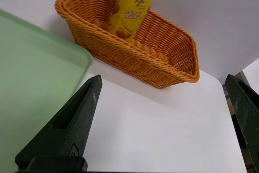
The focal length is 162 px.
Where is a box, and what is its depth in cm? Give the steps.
Location: (130, 15)
Opposite edges: (115, 6), (143, 20)
Size in the image = √((143 - 115)² + (20 - 6)²) = 31 px
Actual size ≈ 5.9 cm
Distance = focal length · actual size / size in the image = 162 · 5.9 / 31 = 30.8 cm
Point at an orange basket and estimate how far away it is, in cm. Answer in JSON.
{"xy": [137, 58], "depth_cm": 30.0}
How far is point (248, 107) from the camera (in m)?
0.090
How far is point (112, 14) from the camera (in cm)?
31.8
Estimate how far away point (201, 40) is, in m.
0.469
